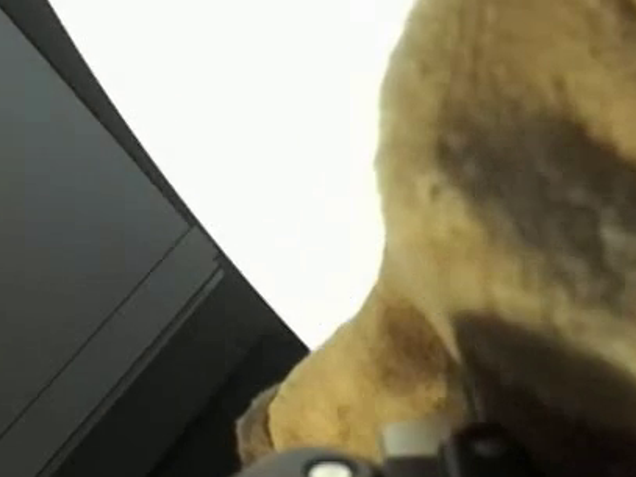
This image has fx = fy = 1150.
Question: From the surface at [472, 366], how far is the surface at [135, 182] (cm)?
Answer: 229.2

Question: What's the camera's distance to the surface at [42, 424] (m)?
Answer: 2.223

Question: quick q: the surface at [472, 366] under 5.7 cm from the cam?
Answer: No

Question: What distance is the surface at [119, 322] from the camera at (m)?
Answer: 2.324

